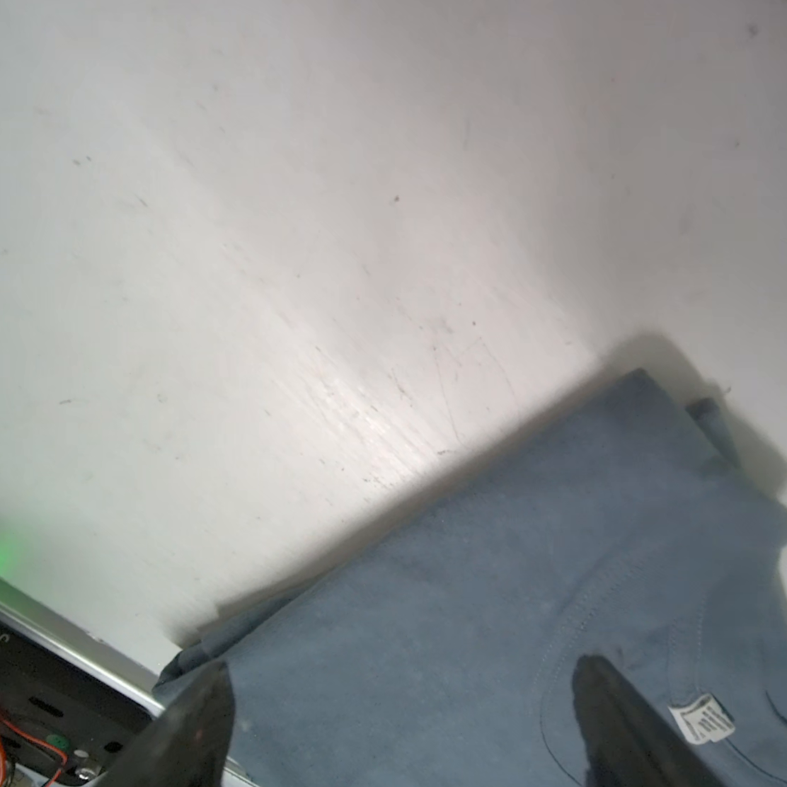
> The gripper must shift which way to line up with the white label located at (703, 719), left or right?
Right.
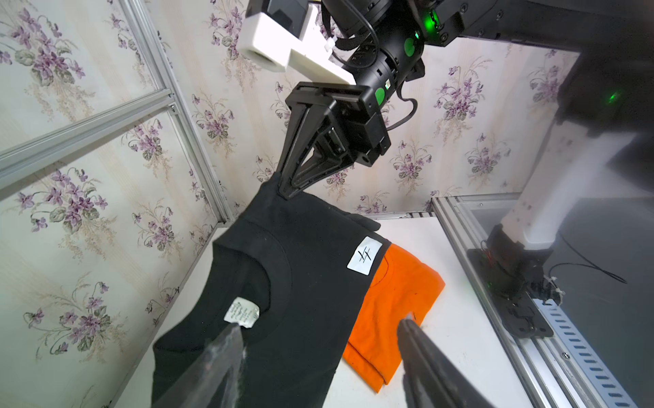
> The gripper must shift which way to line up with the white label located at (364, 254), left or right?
Right.
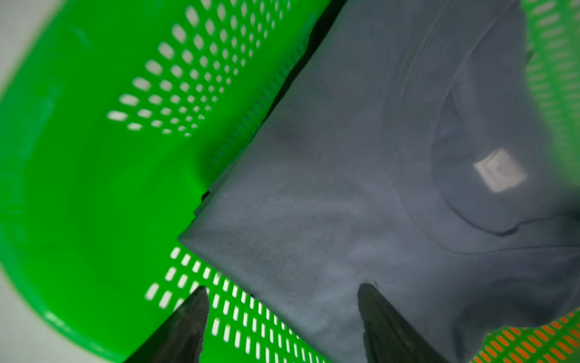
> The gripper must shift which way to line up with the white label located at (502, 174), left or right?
Right.
